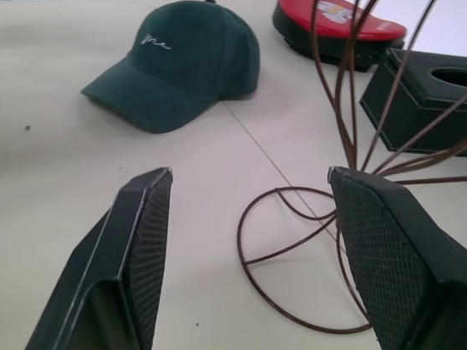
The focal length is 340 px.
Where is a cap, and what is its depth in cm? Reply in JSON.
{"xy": [192, 58], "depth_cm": 45.6}
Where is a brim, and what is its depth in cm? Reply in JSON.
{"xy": [157, 106], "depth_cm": 43.9}
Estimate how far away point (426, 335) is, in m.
0.06
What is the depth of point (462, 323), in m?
0.06
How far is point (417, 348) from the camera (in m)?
0.06
